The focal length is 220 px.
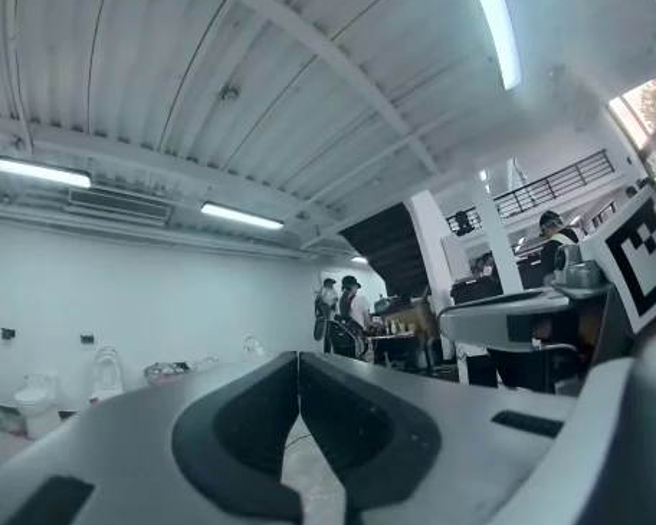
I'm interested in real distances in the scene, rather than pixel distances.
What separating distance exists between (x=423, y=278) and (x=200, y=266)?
13.921ft

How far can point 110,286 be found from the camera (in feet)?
7.081

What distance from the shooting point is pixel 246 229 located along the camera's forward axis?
3.828 meters

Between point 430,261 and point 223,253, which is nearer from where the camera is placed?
point 430,261

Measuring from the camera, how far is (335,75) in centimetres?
143.5

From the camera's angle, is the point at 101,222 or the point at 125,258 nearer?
the point at 101,222

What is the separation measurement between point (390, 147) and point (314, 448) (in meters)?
3.113

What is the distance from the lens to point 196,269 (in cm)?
323.9

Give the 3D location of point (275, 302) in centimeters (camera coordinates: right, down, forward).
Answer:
(-105.2, 82.9, 429.8)

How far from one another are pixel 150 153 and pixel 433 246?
397.0cm

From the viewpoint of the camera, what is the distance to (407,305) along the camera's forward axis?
10.000 feet

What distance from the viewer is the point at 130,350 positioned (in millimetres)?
2182

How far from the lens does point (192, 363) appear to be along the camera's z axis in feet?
9.074

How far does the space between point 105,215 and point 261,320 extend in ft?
10.061

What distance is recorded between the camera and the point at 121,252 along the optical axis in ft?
7.761

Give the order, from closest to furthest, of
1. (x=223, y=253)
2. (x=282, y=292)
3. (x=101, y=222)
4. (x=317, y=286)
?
1. (x=101, y=222)
2. (x=223, y=253)
3. (x=282, y=292)
4. (x=317, y=286)

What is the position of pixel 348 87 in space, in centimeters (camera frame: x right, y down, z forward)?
(22.0, -150.8, 156.5)

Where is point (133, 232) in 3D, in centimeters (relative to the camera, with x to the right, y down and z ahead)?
(-261.0, -38.0, 224.3)

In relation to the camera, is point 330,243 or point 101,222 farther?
point 330,243

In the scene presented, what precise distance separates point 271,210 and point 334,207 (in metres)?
1.074

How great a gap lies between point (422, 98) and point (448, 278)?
9.001ft

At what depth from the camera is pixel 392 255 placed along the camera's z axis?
14.281ft

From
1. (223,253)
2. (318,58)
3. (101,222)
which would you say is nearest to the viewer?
(318,58)
